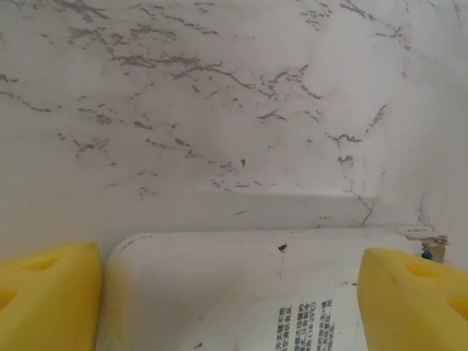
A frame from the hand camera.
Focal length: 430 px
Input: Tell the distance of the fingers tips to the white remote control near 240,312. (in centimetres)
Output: 1.0 cm
